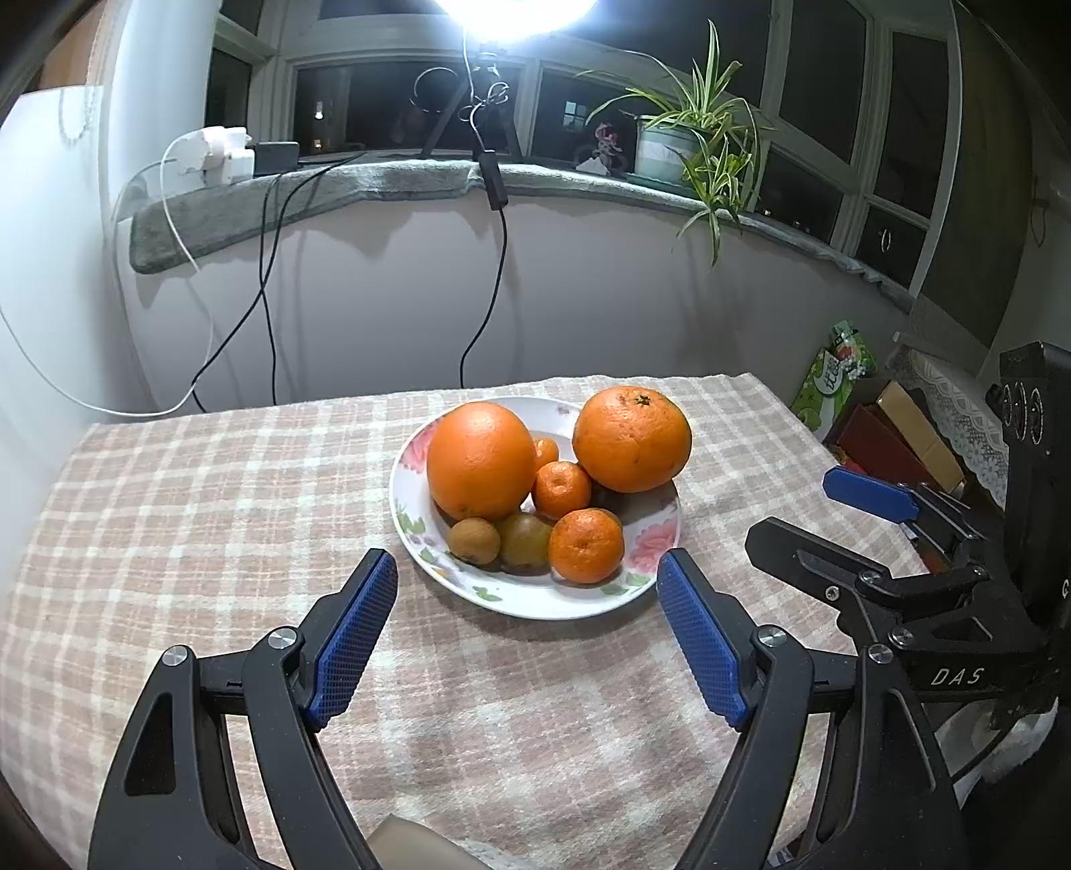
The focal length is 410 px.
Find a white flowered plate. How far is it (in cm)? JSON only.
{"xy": [648, 514], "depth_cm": 25.0}
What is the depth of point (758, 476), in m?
0.331
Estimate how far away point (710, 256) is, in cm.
51.1
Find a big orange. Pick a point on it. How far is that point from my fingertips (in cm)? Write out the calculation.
Where the fingertips would meet: at (526, 553), depth ≈ 13.1 cm
Big orange: at (481, 451), depth ≈ 21.8 cm
Forward = object depth − fingertip depth = 21.8 − 13.1 = 8.7 cm
Right of the fingertips ≈ -2.4 cm
Down from the fingertips ≈ -3.2 cm
Total distance = √(forward² + right² + down²) = √(8.7² + (-2.4)² + (-3.2)²) = 9.6 cm
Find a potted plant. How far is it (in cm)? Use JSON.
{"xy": [701, 161], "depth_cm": 37.6}
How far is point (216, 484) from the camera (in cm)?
24.3
